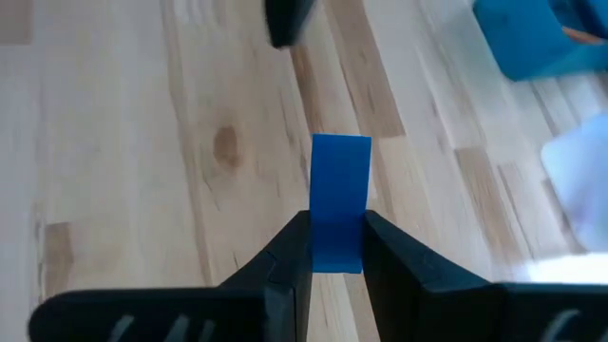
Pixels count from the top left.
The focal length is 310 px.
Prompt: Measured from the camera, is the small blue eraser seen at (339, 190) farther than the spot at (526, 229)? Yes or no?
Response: no

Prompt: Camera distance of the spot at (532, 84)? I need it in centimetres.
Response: 33.8

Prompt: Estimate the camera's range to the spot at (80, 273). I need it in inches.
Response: 6.9

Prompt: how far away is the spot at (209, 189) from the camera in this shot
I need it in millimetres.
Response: 210

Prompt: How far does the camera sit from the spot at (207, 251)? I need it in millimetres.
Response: 198

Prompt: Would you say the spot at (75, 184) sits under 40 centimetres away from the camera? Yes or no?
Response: yes

